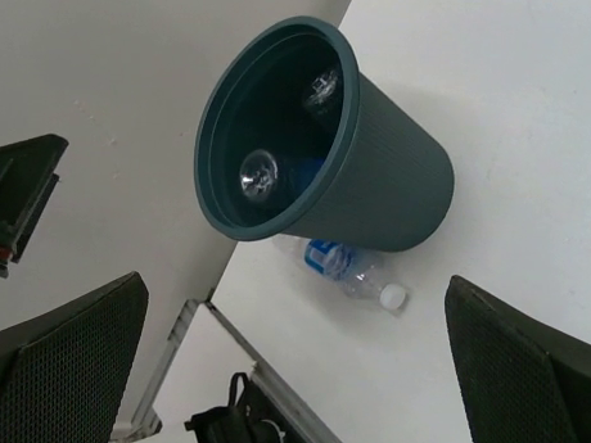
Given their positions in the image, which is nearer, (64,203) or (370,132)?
(370,132)

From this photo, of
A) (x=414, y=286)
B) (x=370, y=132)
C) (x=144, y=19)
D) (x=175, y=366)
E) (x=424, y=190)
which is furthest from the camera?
(x=175, y=366)

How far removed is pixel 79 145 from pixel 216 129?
237 millimetres

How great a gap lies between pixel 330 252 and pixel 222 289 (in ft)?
0.989

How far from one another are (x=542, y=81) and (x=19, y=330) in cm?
60.0

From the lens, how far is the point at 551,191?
0.527 meters

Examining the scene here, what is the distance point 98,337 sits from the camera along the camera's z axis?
0.393 ft

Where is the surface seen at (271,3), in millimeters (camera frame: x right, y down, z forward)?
(-37, -342, 791)

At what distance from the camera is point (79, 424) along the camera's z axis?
0.110 m

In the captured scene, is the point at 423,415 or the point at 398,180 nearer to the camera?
the point at 398,180

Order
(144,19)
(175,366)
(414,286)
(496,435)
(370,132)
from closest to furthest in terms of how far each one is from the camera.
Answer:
(496,435), (370,132), (414,286), (144,19), (175,366)

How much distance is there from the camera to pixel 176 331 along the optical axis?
953mm

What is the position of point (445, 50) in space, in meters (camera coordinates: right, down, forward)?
(0.201, -0.230, 0.668)

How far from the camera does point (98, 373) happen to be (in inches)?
4.72

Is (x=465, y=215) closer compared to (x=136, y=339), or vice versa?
(x=136, y=339)

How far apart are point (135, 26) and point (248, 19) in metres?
0.178

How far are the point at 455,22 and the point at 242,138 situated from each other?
330 millimetres

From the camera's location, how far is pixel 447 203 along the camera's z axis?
1.986 feet

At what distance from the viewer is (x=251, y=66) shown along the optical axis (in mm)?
569

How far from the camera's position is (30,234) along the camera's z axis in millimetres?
382

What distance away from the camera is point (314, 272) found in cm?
74.5

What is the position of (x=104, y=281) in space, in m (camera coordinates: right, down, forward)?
(-0.306, 0.097, 0.820)

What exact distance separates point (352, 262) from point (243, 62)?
29.1 cm
